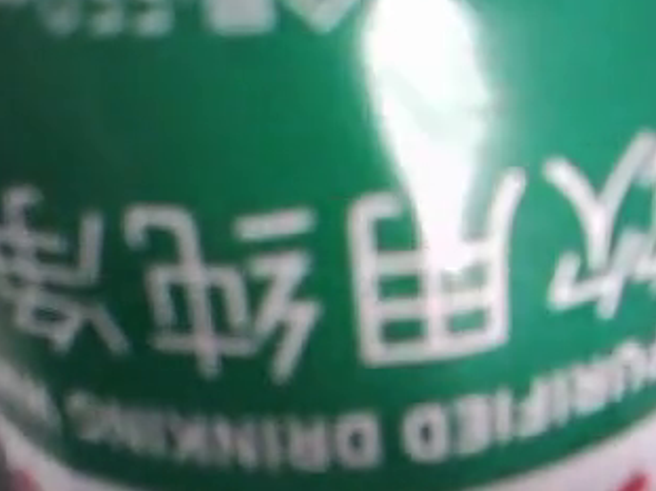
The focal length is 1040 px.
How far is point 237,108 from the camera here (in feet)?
0.18

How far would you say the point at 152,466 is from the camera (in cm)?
6.6

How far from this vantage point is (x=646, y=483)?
7.5cm

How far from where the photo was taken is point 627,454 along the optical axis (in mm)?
72
